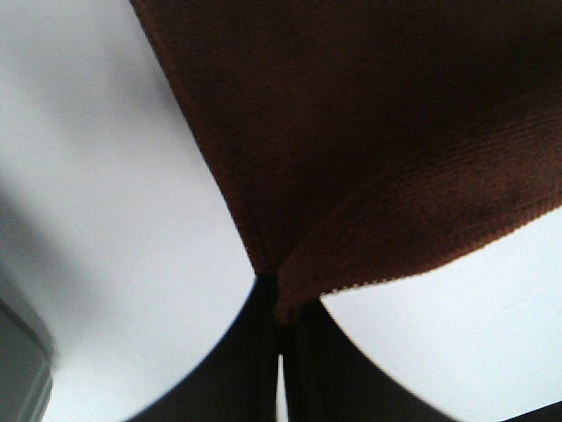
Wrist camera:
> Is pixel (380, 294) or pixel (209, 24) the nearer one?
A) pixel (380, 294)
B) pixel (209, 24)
B) pixel (209, 24)
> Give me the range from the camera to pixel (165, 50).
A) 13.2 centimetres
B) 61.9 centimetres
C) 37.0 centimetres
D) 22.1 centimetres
A) 13.2 centimetres
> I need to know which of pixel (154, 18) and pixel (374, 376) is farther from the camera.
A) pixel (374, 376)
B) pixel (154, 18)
B) pixel (154, 18)
